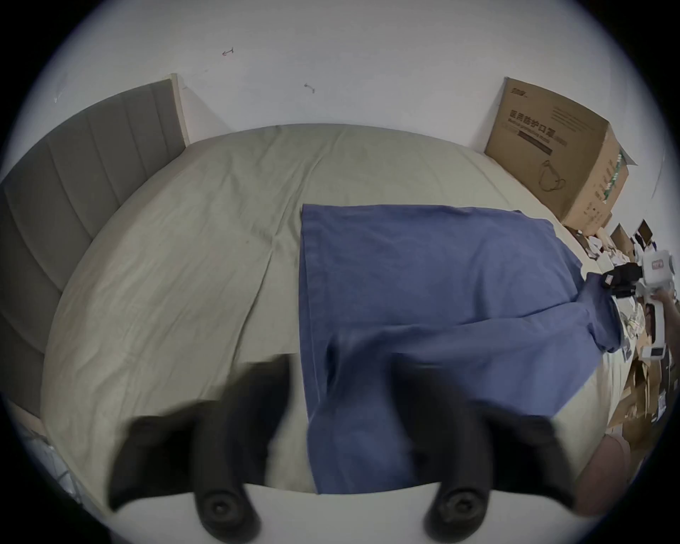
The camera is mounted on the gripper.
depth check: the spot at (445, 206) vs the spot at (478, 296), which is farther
Farther: the spot at (445, 206)
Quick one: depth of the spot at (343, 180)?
Approximately 34.1 cm.
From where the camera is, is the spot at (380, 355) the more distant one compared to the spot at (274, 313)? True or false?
False
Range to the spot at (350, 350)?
Depth: 15.1 cm.
